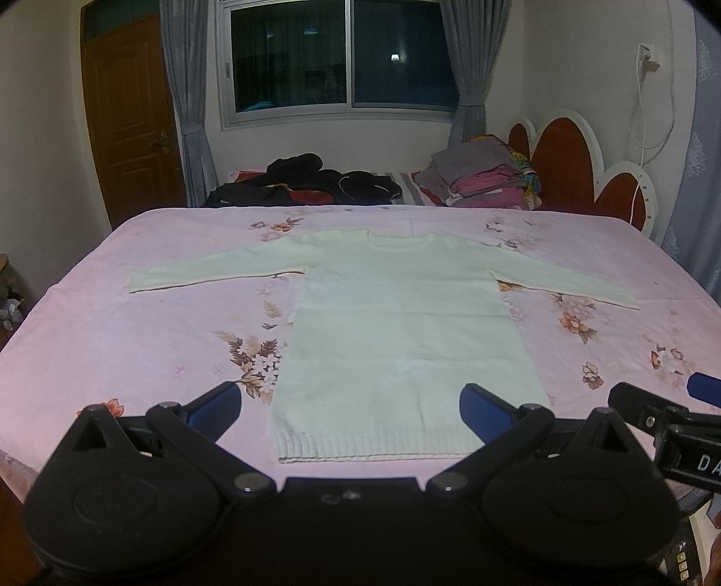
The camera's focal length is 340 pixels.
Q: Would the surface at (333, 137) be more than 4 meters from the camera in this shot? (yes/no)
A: No
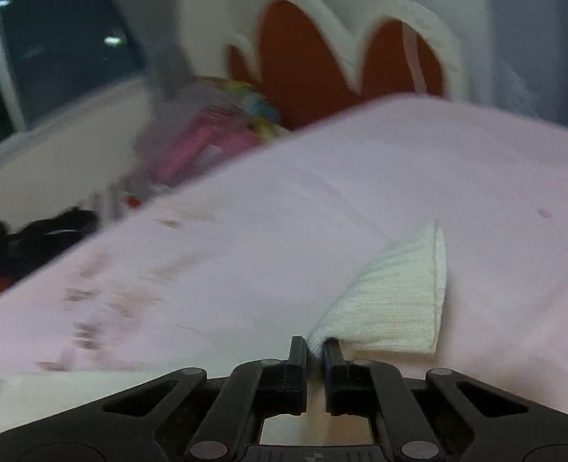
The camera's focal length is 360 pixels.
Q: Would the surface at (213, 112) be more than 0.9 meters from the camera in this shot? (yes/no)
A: Yes
